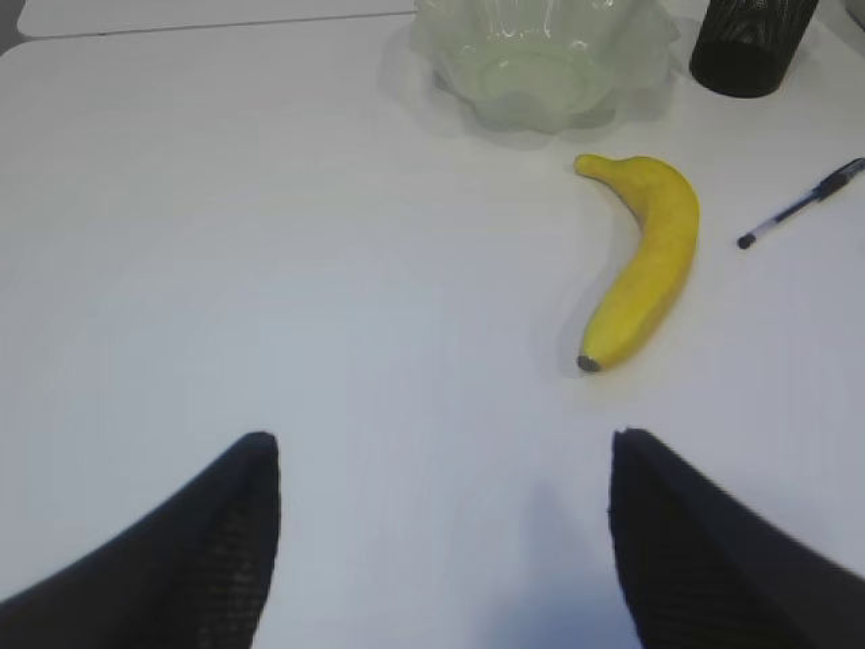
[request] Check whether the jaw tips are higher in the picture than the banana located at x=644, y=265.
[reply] no
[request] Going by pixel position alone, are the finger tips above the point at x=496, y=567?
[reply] yes
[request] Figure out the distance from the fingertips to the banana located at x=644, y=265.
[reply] 32.3 centimetres
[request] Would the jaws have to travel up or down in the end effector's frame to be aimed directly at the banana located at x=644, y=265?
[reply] down
